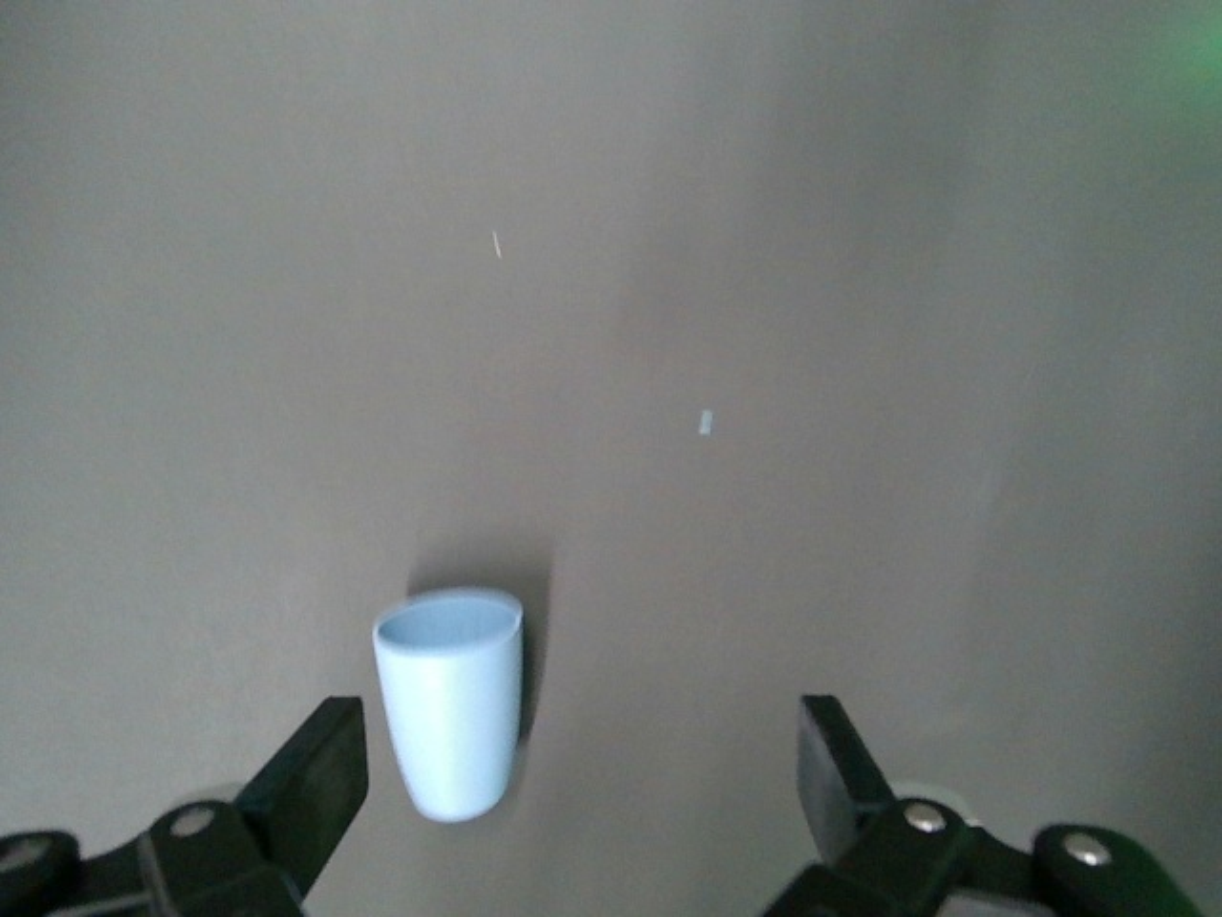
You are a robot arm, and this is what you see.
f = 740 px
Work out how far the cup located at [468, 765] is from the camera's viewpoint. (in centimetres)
41.1
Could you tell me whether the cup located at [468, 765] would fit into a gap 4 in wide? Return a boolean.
true
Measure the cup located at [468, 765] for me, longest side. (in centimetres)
13.1
